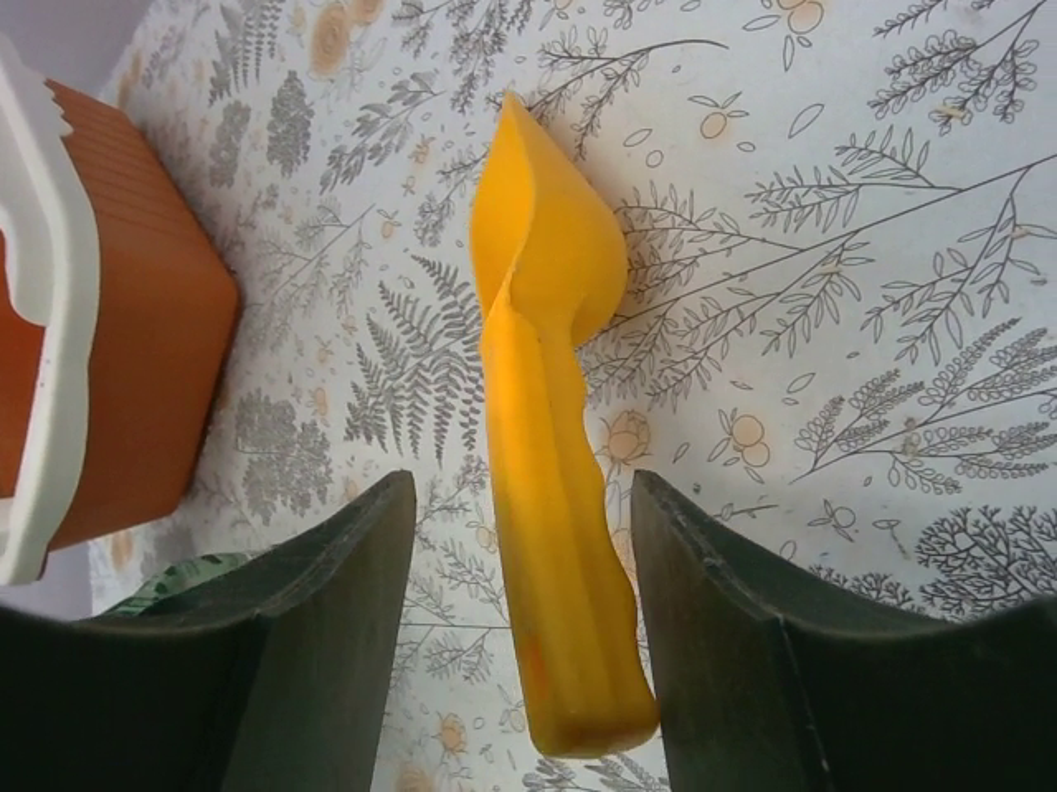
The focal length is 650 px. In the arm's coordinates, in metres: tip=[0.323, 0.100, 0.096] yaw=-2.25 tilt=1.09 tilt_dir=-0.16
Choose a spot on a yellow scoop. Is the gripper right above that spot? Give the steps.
Yellow scoop: pixel (549, 251)
Going straight down, the gripper lands at: (523, 486)
Error right in the picture ≈ -0.018 m (measured parallel to the ground, though from here the point appears right of the landing spot)
Error up in the picture ≈ 0.062 m
Picture right, in the arm's axes = (cos(yaw), sin(yaw)) = (cos(-2.25), sin(-2.25)) = (-0.628, -0.778)
Picture up, in the arm's axes = (-sin(yaw), cos(yaw)) = (0.778, -0.628)
Move = error right × picture right + error up × picture up = -0.018 × (-0.628, -0.778) + 0.062 × (0.778, -0.628) = (0.060, -0.025) m
New position = tip + move = (0.323, 0.100) + (0.060, -0.025) = (0.383, 0.075) m
Distance to move = √(0.060² + (-0.025)²) = 0.065 m
Lined up (within 0.02 m)? 0.065 ≥ 0.02, so no
